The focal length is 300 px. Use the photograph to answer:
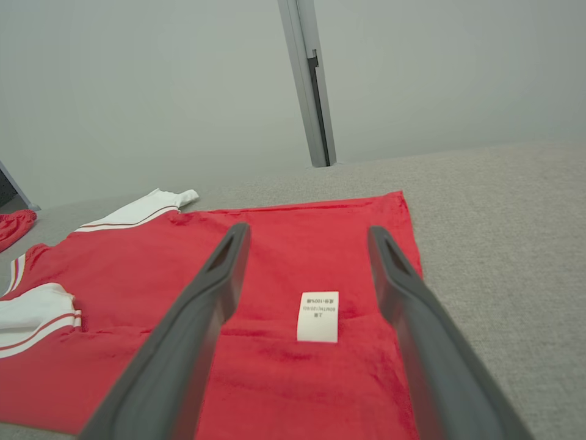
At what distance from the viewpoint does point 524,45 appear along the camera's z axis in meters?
0.517

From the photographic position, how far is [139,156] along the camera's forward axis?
2.724 feet

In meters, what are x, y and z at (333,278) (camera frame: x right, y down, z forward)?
(0.032, 0.046, 0.235)

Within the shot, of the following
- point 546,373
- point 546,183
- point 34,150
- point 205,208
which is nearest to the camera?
point 546,373

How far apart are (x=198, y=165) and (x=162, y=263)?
1.811 ft

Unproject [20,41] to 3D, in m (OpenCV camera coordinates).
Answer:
(-0.653, -0.426, 0.708)

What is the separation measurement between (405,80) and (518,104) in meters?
0.241

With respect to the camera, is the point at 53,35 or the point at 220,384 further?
the point at 53,35

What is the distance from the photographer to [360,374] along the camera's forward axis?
0.542 ft

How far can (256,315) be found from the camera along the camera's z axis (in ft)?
0.737

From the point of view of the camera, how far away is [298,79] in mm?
639

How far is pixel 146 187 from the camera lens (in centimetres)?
88.7

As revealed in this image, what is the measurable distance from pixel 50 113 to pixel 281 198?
808 mm

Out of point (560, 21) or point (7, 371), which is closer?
point (7, 371)

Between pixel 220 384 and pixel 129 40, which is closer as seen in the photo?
pixel 220 384

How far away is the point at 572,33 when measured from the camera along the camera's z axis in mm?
488

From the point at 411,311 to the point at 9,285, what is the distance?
45.2 centimetres

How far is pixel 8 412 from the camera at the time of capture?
210mm

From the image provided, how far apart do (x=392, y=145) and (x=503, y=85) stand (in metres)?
0.246

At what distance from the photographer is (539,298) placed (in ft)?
0.605

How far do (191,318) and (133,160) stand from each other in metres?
0.895

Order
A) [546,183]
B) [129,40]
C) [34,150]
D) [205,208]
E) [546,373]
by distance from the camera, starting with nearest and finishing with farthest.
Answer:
[546,373] → [546,183] → [205,208] → [129,40] → [34,150]

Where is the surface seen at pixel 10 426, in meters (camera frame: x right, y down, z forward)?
(-0.194, 0.142, 0.203)
